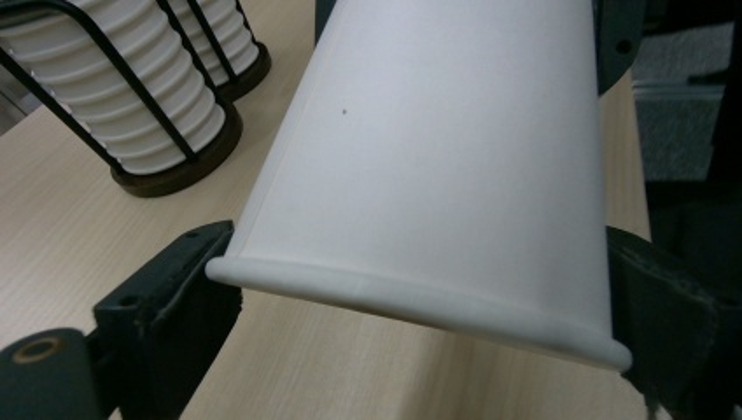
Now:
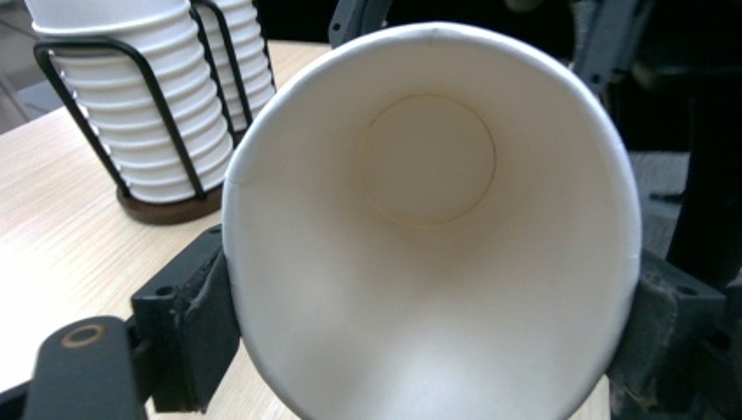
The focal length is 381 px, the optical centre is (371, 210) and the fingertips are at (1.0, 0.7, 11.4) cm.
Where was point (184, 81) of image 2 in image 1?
[139, 33]
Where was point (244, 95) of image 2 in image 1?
[216, 44]
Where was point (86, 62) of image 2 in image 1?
[26, 30]
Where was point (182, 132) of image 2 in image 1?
[153, 92]
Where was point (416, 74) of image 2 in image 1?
out of view
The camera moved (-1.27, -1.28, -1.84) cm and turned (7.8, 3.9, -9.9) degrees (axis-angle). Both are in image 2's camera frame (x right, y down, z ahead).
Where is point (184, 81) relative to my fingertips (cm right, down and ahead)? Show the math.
Same point in image 1: (139, 33)
Lens distortion: small
Without the rotation = (139, 33) rotated by (-7.8, -3.9, 9.9) degrees = (147, 49)
Disparity in x = 147 − 184 = -37 px
Pixels from centre = 147 − 371 = -224 px
Depth = (focal length × move right − pixels from centre × move ahead) ÷ disparity = (381 × (-1.27) − (-224) × (-1.84)) ÷ (-37) = (-483.87 − 412.16) ÷ (-37) = -896.03 ÷ (-37) = 24.2 cm
Right of the camera ≈ -12.0 cm
Down from the camera ≈ -8.3 cm
From the fingertips = (right, down, depth) − fingertips = (-12.0, -8.3, 24.2) − (1.0, 0.7, 11.4) = (-13.0, -9.0, 12.8) cm
Would the fingertips close on that exact spot? no
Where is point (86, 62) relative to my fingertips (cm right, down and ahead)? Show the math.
Same point in image 1: (26, 30)
Lens distortion: small
Without the rotation = (26, 30) rotated by (-7.8, -3.9, 9.9) degrees = (33, 24)
Disparity in x = 33 − 86 = -53 px
Pixels from centre = 33 − 371 = -338 px
Depth = (focal length × move right − pixels from centre × move ahead) ÷ disparity = (381 × (-1.27) − (-338) × (-1.84)) ÷ (-53) = (-483.87 − 621.92) ÷ (-53) = -1105.79 ÷ (-53) = 20.9 cm
Right of the camera ≈ -15.8 cm
Down from the camera ≈ -8.2 cm
From the fingertips = (right, down, depth) − fingertips = (-15.8, -8.2, 20.9) − (1.0, 0.7, 11.4) = (-16.8, -8.9, 9.5) cm
Would the fingertips close on that exact spot? no
